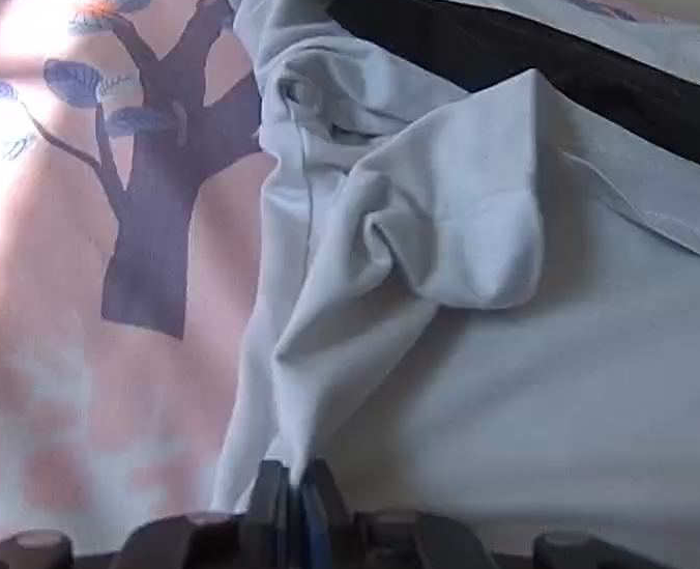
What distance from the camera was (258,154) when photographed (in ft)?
0.846

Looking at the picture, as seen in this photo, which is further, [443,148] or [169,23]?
[169,23]

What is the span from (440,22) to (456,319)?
0.160m

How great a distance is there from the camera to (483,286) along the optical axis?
18.8cm

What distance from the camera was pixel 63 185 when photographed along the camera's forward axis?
0.740 feet

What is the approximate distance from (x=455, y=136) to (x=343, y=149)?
3.5 centimetres

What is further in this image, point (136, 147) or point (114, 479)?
point (136, 147)

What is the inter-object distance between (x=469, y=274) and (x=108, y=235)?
10.3 centimetres

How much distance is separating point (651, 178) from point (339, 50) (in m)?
0.116

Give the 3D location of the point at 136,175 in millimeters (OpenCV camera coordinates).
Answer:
(-67, -34, 234)

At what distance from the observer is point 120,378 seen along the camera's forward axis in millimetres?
183

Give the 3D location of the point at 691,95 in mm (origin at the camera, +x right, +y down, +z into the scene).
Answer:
(161, -88, 331)

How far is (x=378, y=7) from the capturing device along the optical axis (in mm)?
295

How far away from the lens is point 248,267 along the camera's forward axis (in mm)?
219

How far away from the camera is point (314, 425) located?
155mm

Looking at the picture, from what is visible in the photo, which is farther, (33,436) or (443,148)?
(443,148)

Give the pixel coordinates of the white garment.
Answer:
[644, 356]

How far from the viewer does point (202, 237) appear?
8.76 inches
